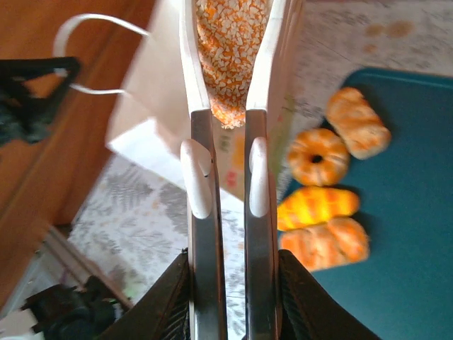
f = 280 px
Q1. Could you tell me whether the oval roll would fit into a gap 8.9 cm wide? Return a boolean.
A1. True

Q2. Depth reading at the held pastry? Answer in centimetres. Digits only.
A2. 12.7

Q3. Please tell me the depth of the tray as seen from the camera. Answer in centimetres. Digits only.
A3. 35.8

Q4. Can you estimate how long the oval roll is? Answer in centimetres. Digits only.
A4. 11.1

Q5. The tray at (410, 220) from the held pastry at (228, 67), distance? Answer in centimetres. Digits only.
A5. 35.2

